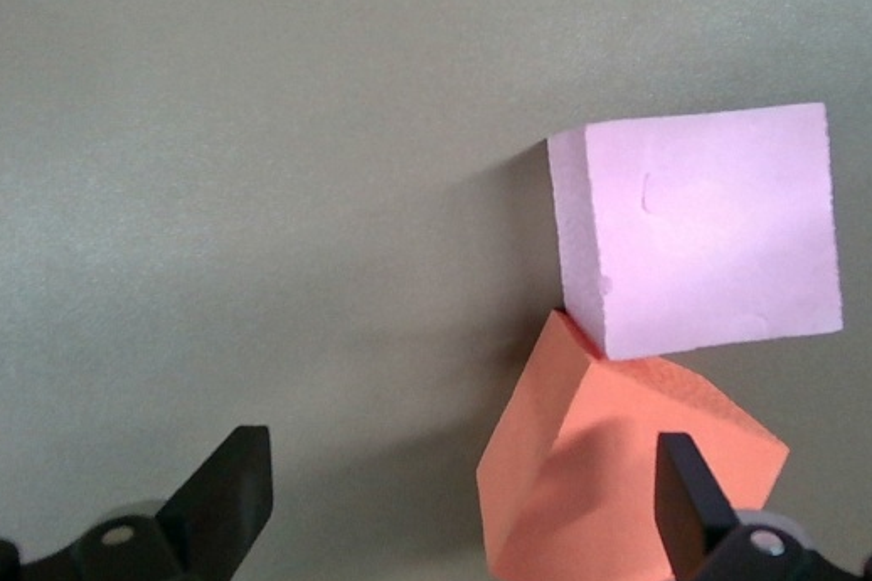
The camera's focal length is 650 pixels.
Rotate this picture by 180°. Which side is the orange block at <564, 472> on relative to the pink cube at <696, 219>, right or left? Right
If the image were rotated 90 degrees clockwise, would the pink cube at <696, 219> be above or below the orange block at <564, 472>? Below
